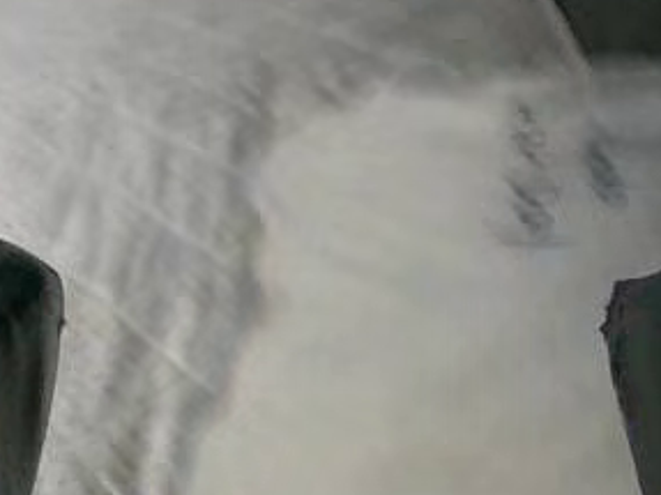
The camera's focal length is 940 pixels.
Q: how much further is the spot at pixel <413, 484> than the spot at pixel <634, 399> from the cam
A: Around 264 mm.
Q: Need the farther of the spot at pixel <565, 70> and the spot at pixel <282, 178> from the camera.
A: The spot at pixel <565, 70>.
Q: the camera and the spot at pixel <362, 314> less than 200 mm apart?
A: No.
